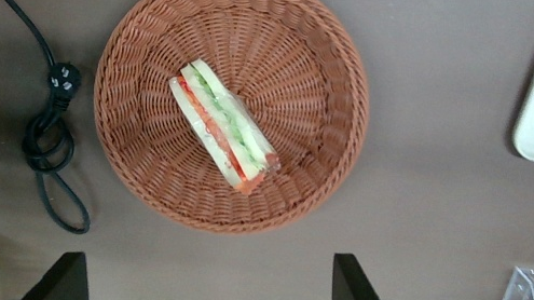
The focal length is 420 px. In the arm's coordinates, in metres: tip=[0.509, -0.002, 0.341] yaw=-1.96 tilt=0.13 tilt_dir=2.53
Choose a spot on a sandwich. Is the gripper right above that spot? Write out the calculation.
Sandwich: at (221, 125)
Spot straight below the gripper: (239, 94)
Gap right in the picture ≈ -0.017 m
Gap up in the picture ≈ -0.023 m
Picture right, in the arm's axes = (cos(yaw), sin(yaw)) = (cos(-1.96), sin(-1.96)) = (-0.379, -0.925)
Picture up, in the arm's axes = (-sin(yaw), cos(yaw)) = (0.925, -0.379)
Move = gap right × picture right + gap up × picture up = -0.017 × (-0.379, -0.925) + (-0.023) × (0.925, -0.379) = (-0.015, 0.024) m
Target = tip + move = (0.509, -0.002) + (-0.015, 0.024) = (0.494, 0.022) m
Length of the move = √((-0.015)² + 0.024²) = 0.028 m
Lined up (within 0.02 m)? 0.028 ≥ 0.02, so no
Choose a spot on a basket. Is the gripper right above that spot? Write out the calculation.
Basket: at (306, 53)
Spot straight below the gripper: (239, 94)
Gap right in the picture ≈ 0.075 m
Gap up in the picture ≈ 0.038 m
Picture right, in the arm's axes = (cos(yaw), sin(yaw)) = (cos(-1.96), sin(-1.96)) = (-0.379, -0.925)
Picture up, in the arm's axes = (-sin(yaw), cos(yaw)) = (0.925, -0.379)
Move = gap right × picture right + gap up × picture up = 0.075 × (-0.379, -0.925) + 0.038 × (0.925, -0.379) = (0.007, -0.084) m
Target = tip + move = (0.509, -0.002) + (0.007, -0.084) = (0.516, -0.086) m
Length of the move = √(0.007² + (-0.084)²) = 0.084 m
Lined up (within 0.02 m)? 0.084 ≥ 0.02, so no
